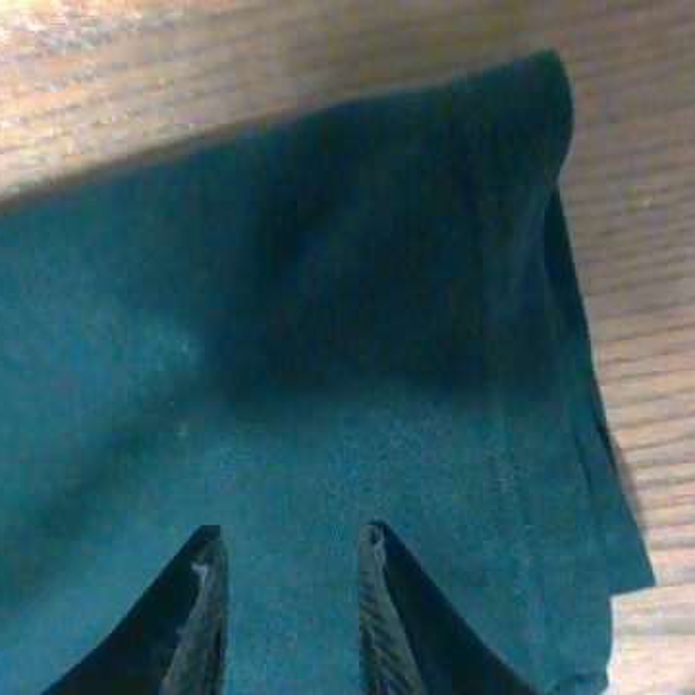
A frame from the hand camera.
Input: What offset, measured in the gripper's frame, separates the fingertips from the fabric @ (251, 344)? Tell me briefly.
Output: You'd move 1.0 centimeters left, 0.9 centimeters up and 6.4 centimeters forward.
